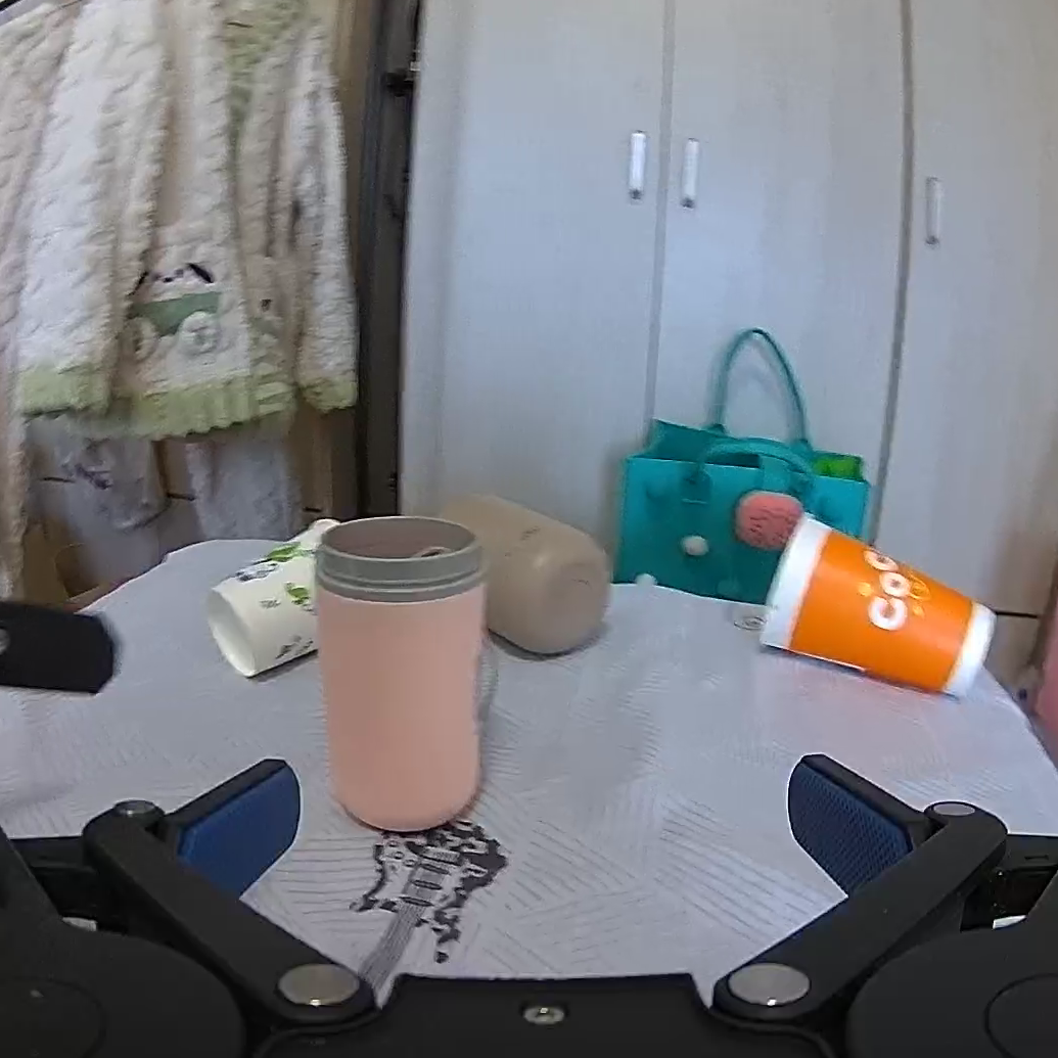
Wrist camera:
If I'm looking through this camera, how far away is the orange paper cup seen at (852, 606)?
about 41.7 cm
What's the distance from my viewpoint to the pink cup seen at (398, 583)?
about 23.9 cm
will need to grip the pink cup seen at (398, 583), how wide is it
about 5.5 cm
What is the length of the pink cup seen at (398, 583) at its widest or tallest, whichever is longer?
about 11.7 cm
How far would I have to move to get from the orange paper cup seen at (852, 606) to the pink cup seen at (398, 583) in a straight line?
about 28.5 cm
